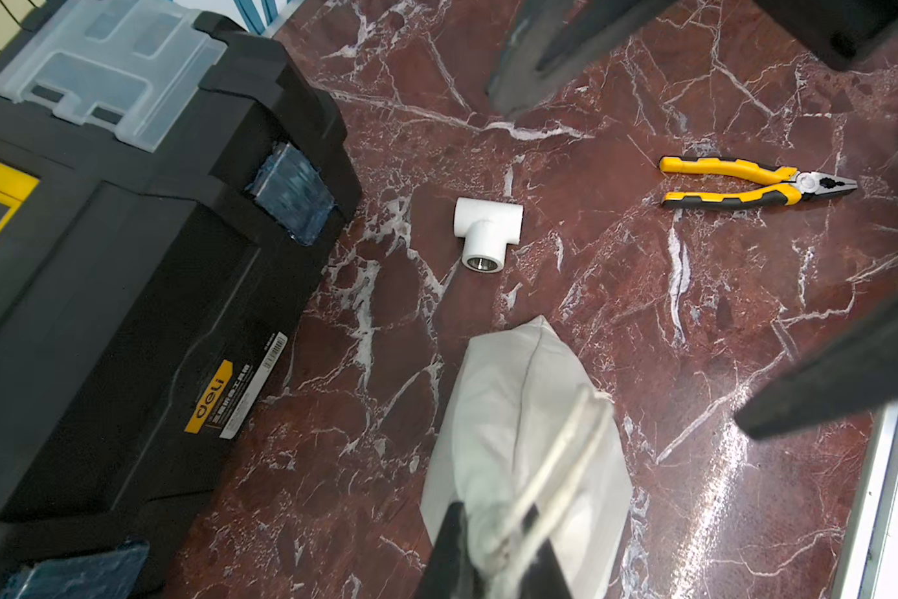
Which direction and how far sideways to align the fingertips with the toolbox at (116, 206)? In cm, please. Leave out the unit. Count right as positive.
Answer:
-20.7
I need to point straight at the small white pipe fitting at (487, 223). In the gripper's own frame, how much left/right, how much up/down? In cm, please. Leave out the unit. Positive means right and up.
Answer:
-0.1, -5.2
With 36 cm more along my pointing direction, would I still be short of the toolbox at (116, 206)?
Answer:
No
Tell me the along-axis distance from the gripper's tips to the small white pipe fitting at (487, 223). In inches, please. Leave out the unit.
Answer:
12.0
